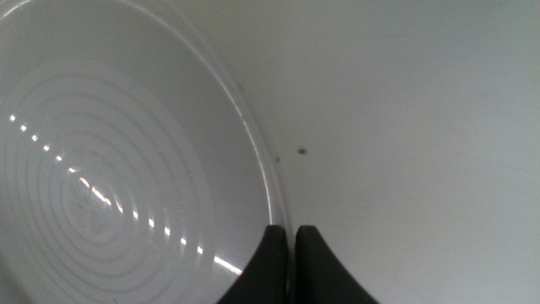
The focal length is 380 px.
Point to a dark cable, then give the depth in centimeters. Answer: not in view
Does the photo show a blue-grey bowl? True or false? Answer: true
I'd like the distance from the camera to the spot at (140, 121). Answer: 15.1cm
Estimate, in the real 3D scene, the distance from the spot at (277, 93) to the spot at (427, 226). Answer: 8.7cm
